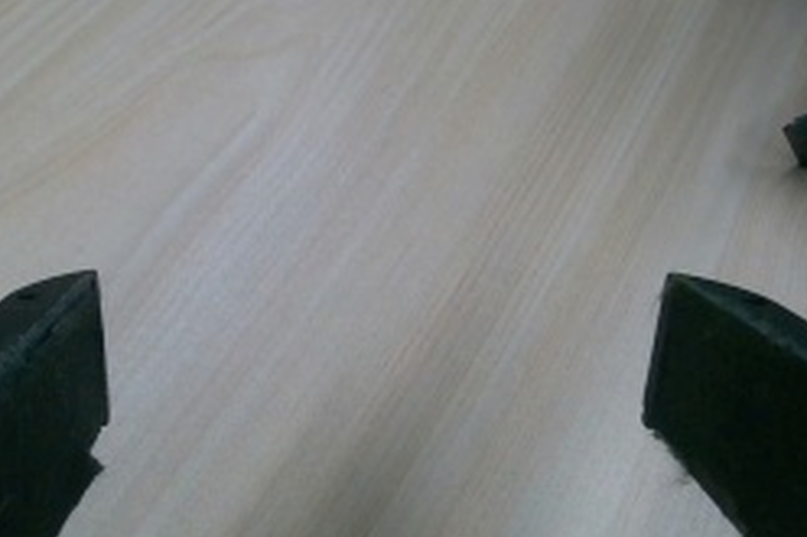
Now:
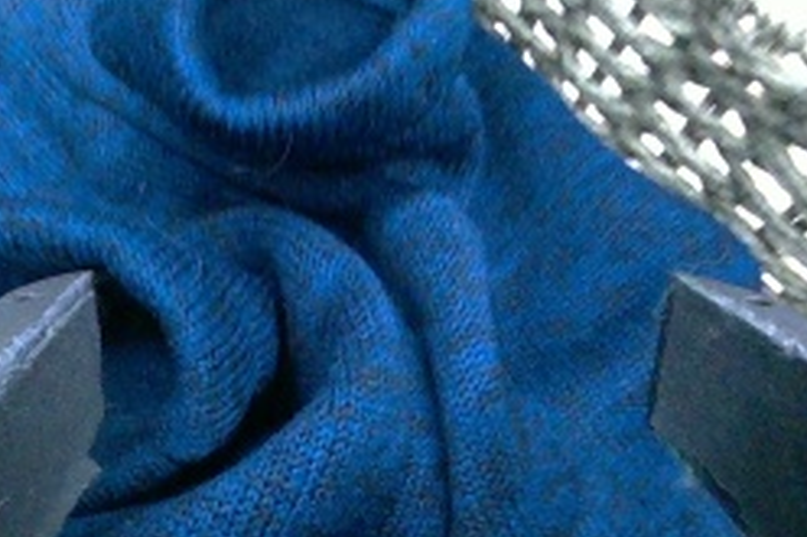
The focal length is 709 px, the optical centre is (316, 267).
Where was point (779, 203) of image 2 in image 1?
out of view
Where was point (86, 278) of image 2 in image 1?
on the gripper
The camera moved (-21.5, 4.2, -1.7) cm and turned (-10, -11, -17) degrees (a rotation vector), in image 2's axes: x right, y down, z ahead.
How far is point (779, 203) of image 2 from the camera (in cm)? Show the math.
In image 1: out of view, so can't triangulate
Depth ≈ 12.8 cm
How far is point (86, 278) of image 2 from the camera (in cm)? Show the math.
In image 1: it moves with the camera, so can't triangulate
Depth ≈ 9.2 cm
